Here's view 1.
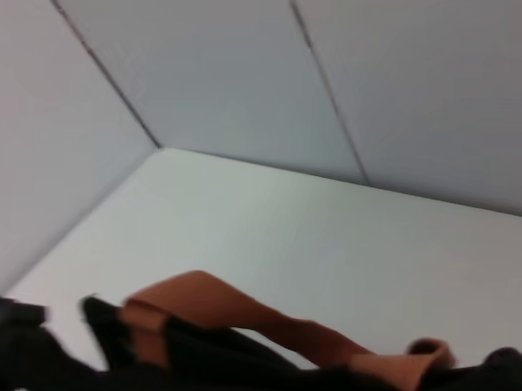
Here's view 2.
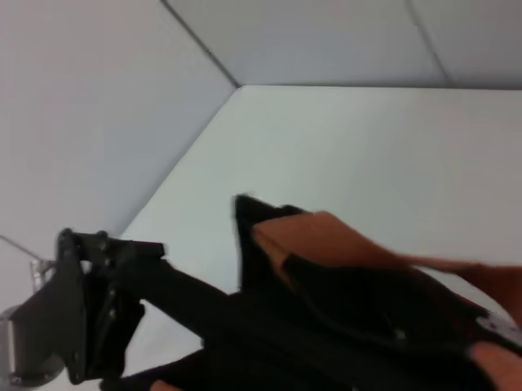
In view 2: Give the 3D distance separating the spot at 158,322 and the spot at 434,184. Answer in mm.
363
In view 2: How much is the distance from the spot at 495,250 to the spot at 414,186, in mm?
110
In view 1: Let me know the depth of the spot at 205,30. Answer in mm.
549
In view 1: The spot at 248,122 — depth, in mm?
635
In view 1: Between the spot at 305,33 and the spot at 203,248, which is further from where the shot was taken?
spot at 203,248
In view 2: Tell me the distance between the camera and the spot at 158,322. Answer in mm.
608
